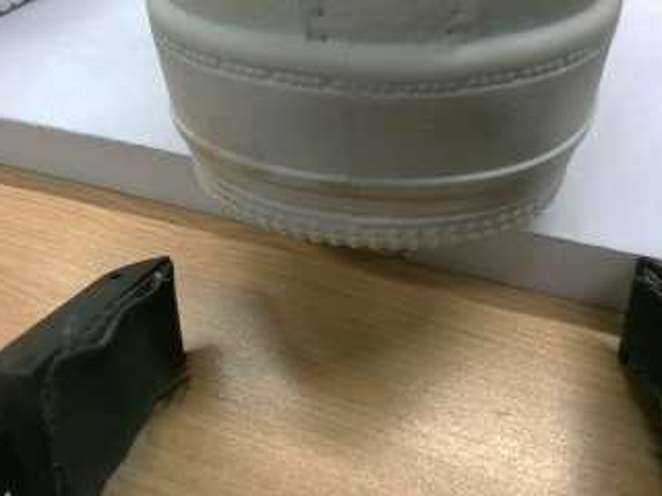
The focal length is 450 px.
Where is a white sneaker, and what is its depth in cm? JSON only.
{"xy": [383, 118], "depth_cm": 5.9}
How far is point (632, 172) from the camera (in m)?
0.108
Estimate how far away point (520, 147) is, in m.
0.066
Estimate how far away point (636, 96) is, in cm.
12.8
